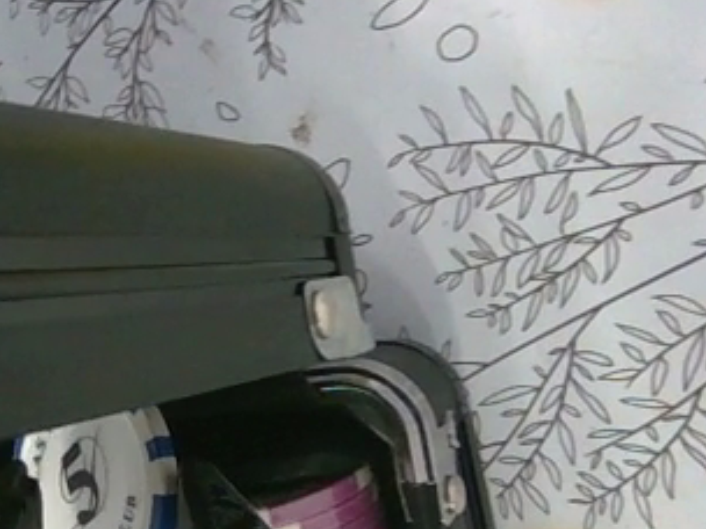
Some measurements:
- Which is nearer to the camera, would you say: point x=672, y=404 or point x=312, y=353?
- Point x=312, y=353
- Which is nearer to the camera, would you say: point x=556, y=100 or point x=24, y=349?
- Point x=24, y=349
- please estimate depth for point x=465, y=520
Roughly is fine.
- About 17 cm
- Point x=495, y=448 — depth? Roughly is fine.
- About 19 cm
